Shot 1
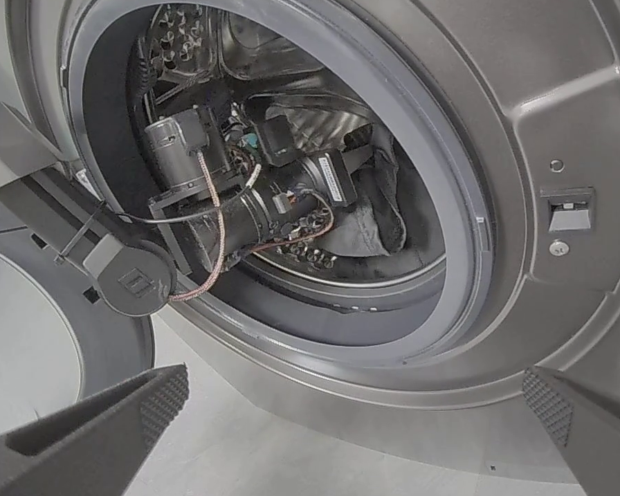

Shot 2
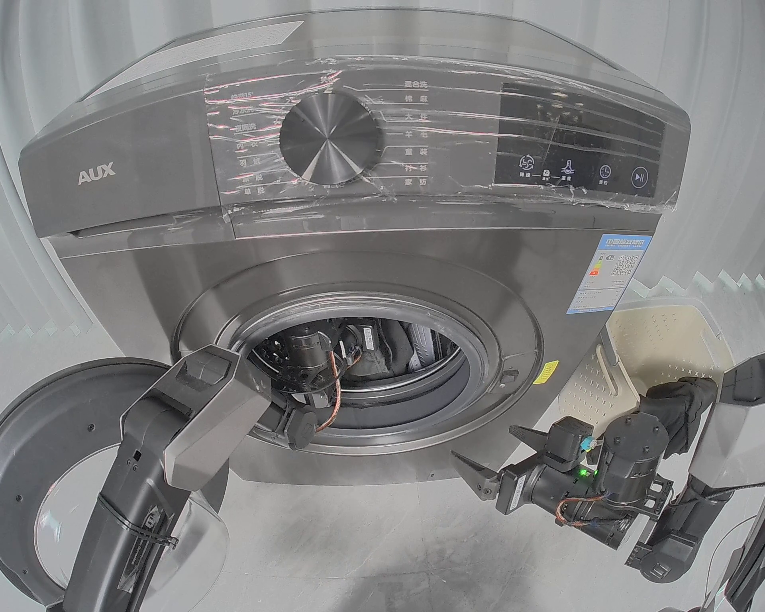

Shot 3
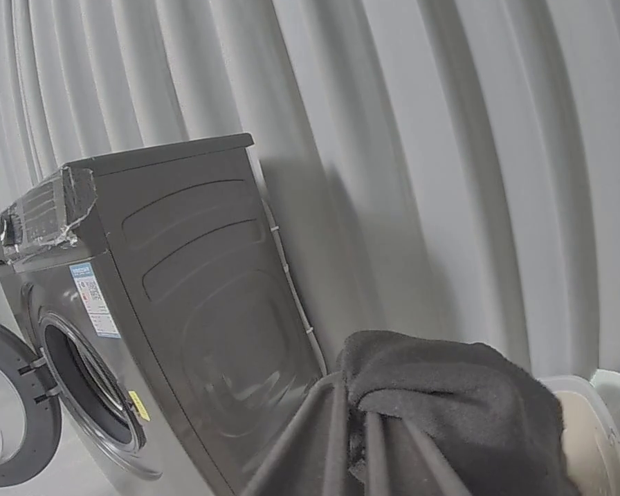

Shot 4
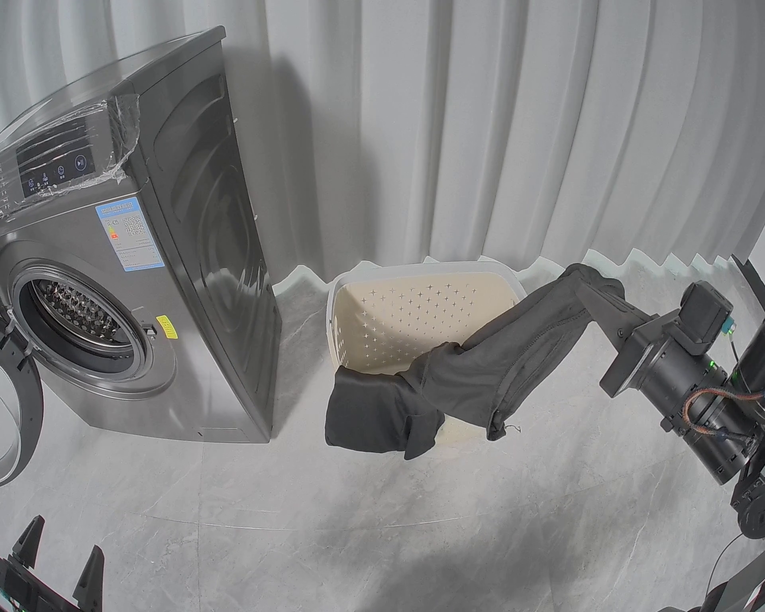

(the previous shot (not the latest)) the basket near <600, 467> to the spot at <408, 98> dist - 755 mm
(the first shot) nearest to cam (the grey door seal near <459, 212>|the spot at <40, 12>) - The grey door seal near <459, 212>
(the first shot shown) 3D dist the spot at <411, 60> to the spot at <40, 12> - 252 mm
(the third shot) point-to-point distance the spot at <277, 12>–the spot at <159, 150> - 535 mm
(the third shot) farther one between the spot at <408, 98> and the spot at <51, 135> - The spot at <51, 135>
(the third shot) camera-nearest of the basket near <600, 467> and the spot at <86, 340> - The basket near <600, 467>
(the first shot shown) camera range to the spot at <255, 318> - 360 mm
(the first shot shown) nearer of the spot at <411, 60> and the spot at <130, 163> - The spot at <411, 60>
